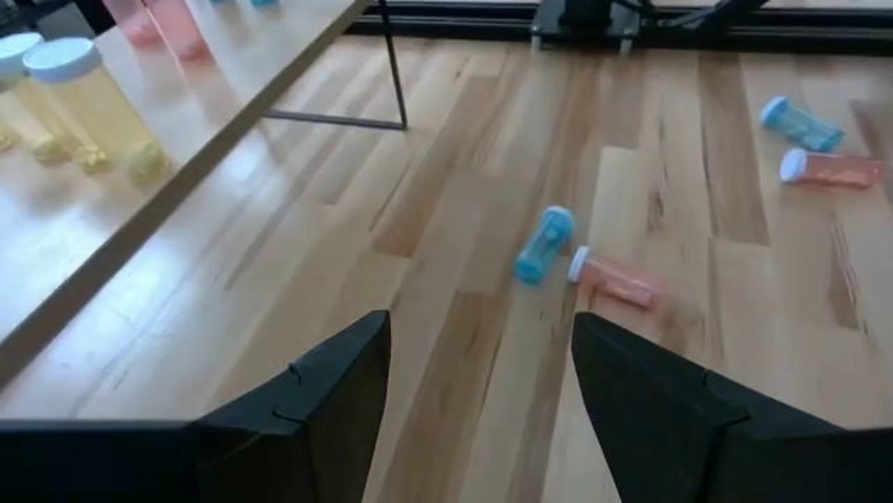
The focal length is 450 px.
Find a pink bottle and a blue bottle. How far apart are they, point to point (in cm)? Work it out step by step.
Pink bottle: at (603, 274), depth ≈ 31.8 cm
Blue bottle: at (535, 259), depth ≈ 33.4 cm
Gap across the image ≈ 4.6 cm
Depth gap = 33.4 − 31.8 = 1.6 cm
Total distance = √(gap across the image² + depth gap²) = √(4.6² + 1.6²) = 4.9 cm
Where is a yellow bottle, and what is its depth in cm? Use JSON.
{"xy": [63, 63], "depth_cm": 18.0}
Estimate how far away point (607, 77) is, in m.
0.51
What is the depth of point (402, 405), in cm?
28.8
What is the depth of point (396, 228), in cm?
39.0
